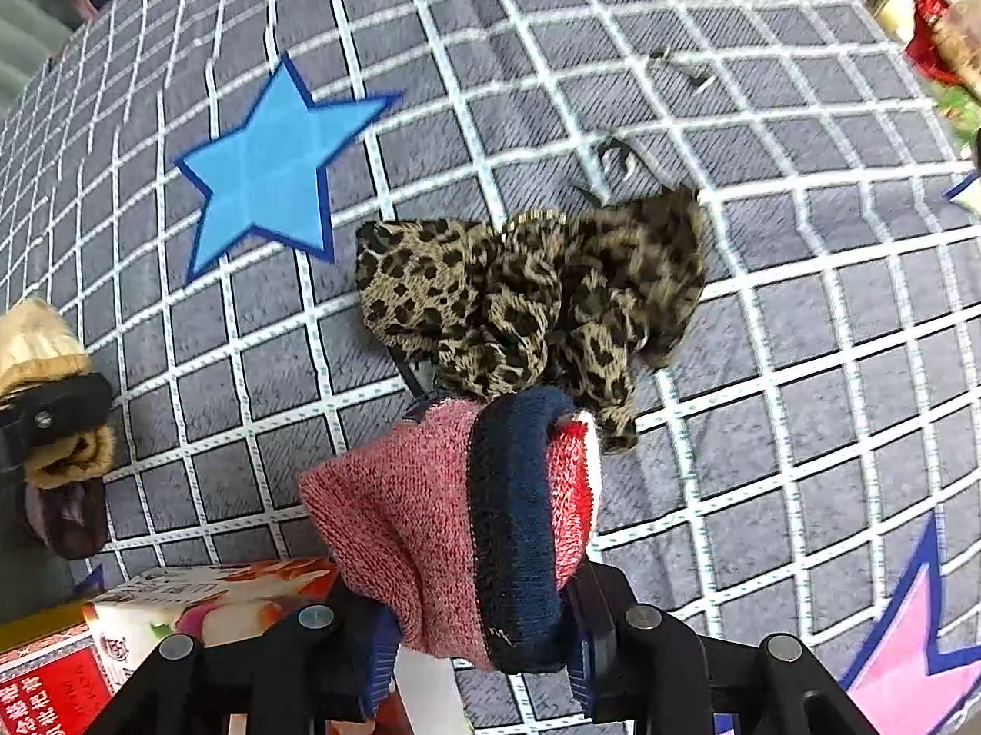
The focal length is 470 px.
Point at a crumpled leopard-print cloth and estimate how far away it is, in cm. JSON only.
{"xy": [530, 299], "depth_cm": 18.2}
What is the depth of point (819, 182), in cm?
17.7
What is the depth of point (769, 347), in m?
0.185
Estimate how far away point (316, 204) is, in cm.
21.8
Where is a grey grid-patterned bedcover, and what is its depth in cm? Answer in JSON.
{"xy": [822, 372], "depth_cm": 18.0}
